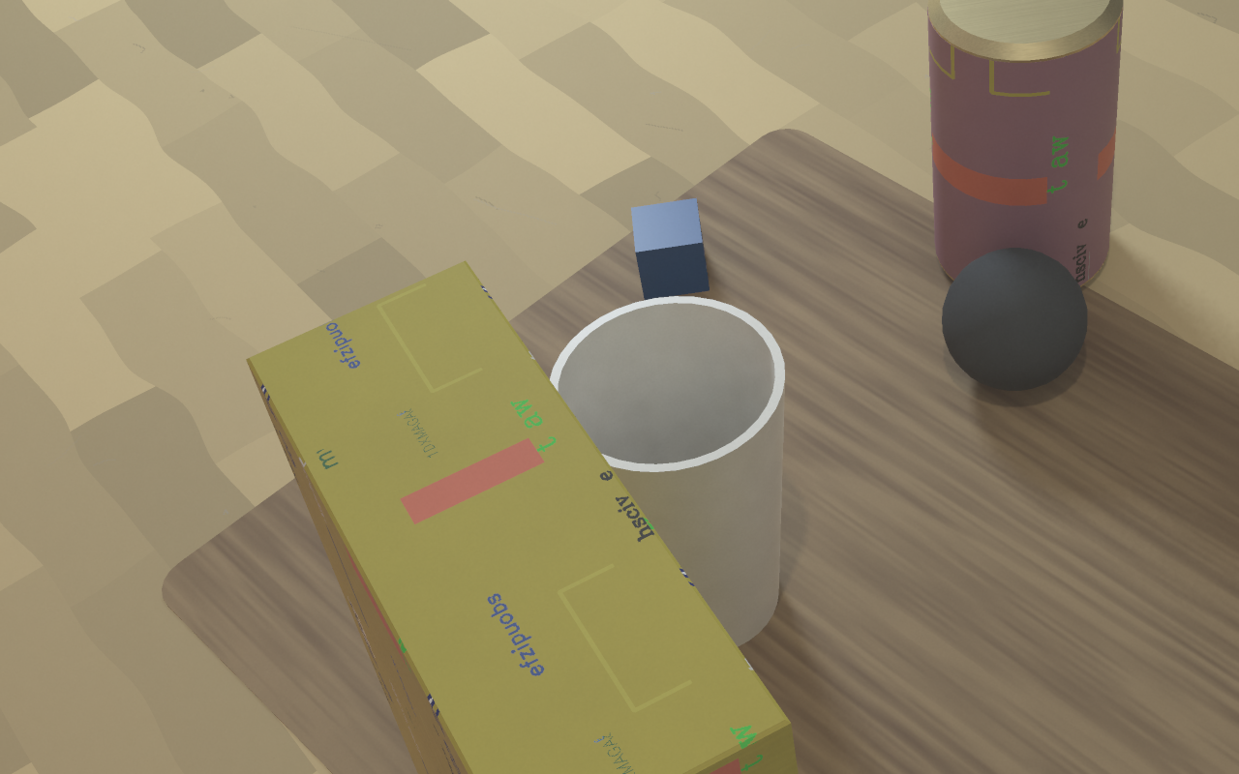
Range to the surface at (725, 520)?
[A] 7.5 inches
[B] 39.3 inches
[C] 22.6 inches
[D] 13.0 inches
=> C
If I'm looking through this camera, how far away is the ball seen at (1014, 319)?
[A] 120.7 inches
[B] 25.8 inches
[C] 55.8 inches
[D] 11.9 inches
=> B
Has the can seen at (1023, 128) got more than 40 inches of space between it and the camera?
[A] Yes
[B] No
=> B
Order the surface at (256, 21) and the cup seen at (685, 409) by distance to the camera: which is closest?
[A] the cup seen at (685, 409)
[B] the surface at (256, 21)
=> A
Tell me whether the surface at (831, 444) is closer to the camera than the surface at (419, 498).
[A] Yes
[B] No
=> B
